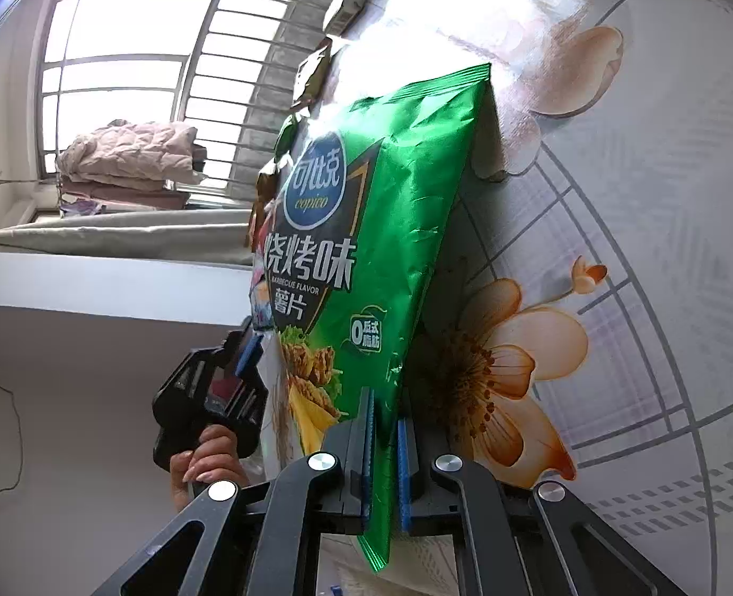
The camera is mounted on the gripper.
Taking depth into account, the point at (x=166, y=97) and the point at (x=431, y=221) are 88.5 in apart.
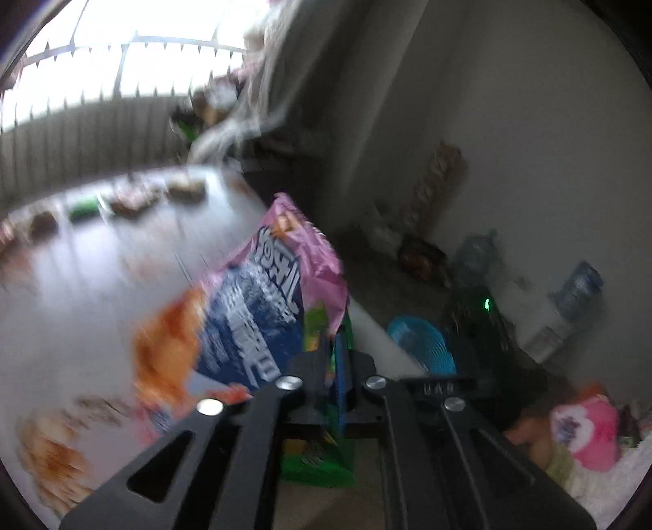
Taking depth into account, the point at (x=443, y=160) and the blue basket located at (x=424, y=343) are 45.4 in apart.
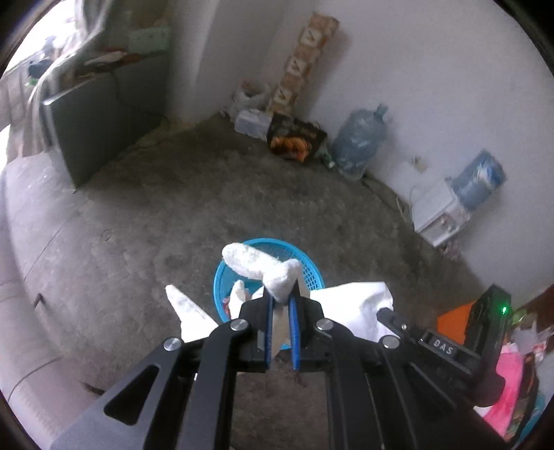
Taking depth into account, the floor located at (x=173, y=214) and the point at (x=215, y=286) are 15.8 in apart.
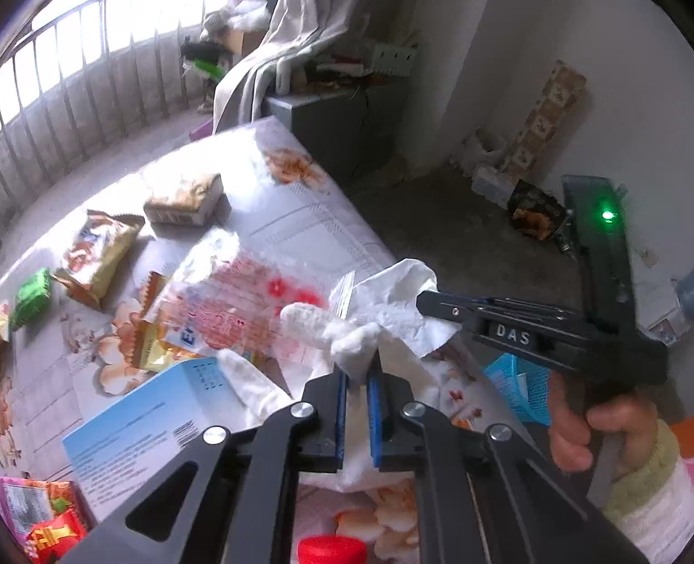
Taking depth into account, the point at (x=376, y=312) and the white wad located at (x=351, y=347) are 3.4 in apart.
